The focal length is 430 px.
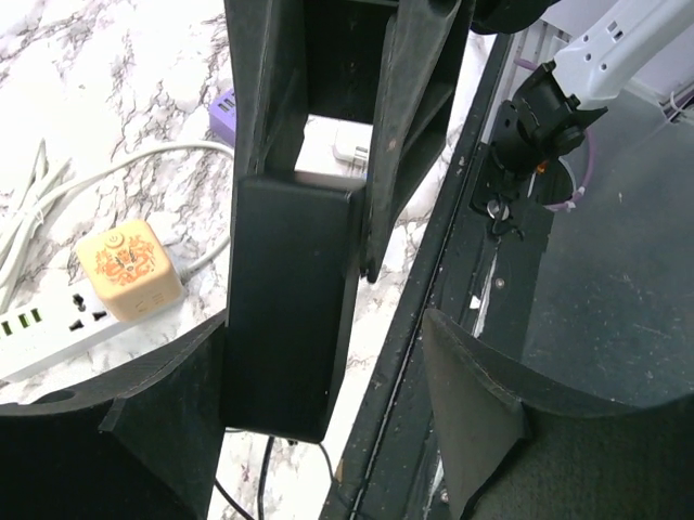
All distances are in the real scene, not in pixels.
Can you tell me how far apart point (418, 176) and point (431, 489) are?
35.6 cm

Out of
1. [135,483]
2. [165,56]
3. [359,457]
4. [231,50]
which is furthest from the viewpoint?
[165,56]

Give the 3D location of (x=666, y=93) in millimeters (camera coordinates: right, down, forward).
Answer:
(527, -286, 701)

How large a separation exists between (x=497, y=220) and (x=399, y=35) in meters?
0.451

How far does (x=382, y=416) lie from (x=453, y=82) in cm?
35.1

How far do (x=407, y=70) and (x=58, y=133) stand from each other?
18.17 inches

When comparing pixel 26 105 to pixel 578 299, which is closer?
pixel 26 105

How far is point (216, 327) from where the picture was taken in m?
0.121

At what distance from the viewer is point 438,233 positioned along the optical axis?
517 millimetres

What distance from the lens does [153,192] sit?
1.453ft

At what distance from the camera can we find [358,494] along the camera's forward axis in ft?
1.299

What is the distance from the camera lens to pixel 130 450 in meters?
0.073

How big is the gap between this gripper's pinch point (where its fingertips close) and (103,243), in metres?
0.258

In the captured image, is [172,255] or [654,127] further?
[654,127]

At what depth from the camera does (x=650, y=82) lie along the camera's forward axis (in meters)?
0.704

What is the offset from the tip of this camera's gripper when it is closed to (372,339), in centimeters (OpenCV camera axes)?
(3.0, 5.9, 29.9)

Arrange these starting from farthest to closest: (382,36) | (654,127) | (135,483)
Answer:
(654,127)
(382,36)
(135,483)

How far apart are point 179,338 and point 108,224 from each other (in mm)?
370

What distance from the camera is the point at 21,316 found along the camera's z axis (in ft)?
1.138

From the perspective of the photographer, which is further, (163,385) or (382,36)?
(382,36)

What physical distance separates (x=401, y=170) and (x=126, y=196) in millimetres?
375

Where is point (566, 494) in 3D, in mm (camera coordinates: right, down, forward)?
(29, 31, 56)

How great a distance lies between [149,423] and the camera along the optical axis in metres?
0.079

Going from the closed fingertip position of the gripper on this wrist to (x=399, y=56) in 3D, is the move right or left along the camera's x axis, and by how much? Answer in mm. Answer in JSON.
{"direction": "right", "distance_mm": 20}

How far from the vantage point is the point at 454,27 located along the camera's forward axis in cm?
13.7

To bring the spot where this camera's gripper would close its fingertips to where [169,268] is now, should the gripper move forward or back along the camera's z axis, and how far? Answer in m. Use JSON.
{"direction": "forward", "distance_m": 0.183}

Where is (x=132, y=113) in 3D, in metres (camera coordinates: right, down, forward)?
(-0.242, -0.169, 0.468)
